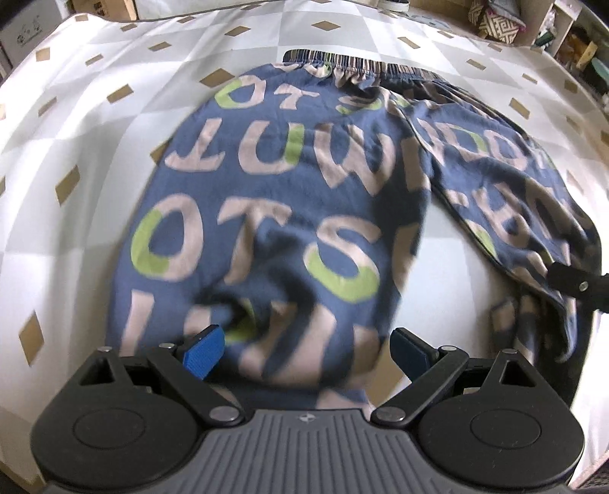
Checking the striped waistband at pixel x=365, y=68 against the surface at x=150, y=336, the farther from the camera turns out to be the striped waistband at pixel x=365, y=68.
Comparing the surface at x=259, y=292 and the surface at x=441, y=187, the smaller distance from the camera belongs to the surface at x=259, y=292.
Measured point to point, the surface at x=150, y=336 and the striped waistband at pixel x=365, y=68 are 38.0 cm apart.
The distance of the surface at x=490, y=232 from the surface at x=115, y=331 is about 31.3 cm.
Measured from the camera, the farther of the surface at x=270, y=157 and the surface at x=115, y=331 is the surface at x=270, y=157.
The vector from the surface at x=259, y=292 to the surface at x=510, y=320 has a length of 19.9 cm.
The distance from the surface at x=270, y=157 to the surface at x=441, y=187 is 14.8 cm.
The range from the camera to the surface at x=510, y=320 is 18.4 cm.
